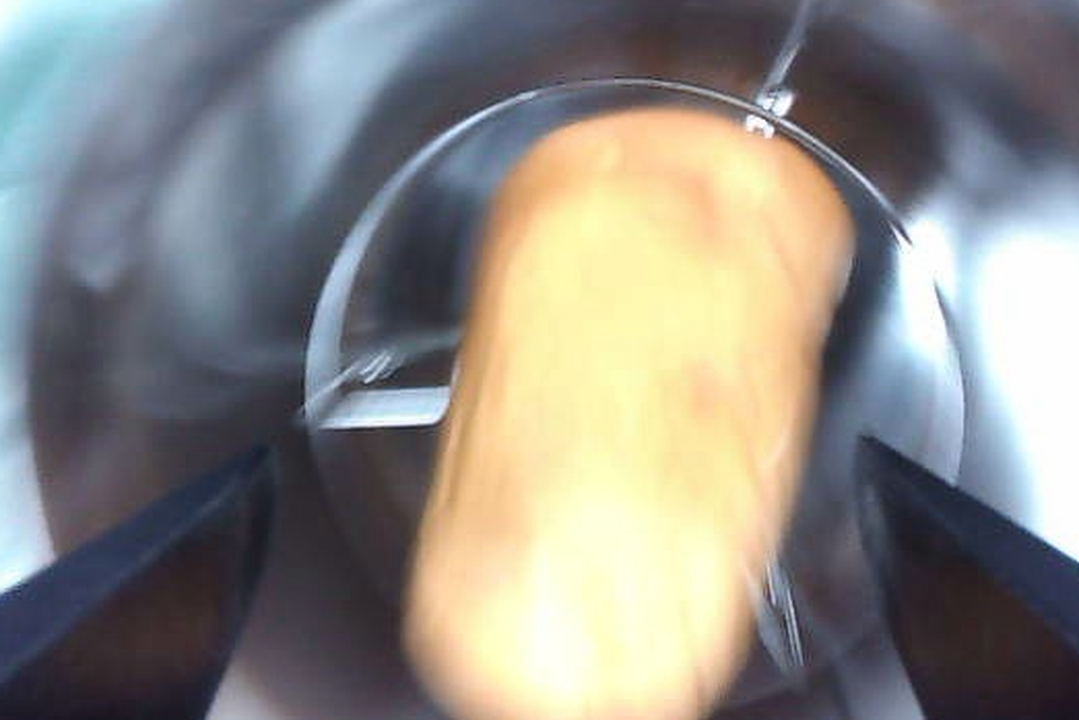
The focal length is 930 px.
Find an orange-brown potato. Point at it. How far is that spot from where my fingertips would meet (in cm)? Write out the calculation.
Where the fingertips would meet: at (572, 474), depth ≈ 12.3 cm
Orange-brown potato: at (622, 419), depth ≈ 11.2 cm
Ahead = object depth − fingertip depth = 11.2 − 12.3 = -1.1 cm
Right of the fingertips ≈ 0.6 cm
Down from the fingertips ≈ -0.9 cm
Straight-line distance = √(ahead² + right² + down²) = √((-1.1)² + 0.6² + (-0.9)²) = 1.5 cm
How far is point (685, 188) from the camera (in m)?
0.12
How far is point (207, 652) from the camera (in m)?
0.10
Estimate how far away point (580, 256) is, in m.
0.11
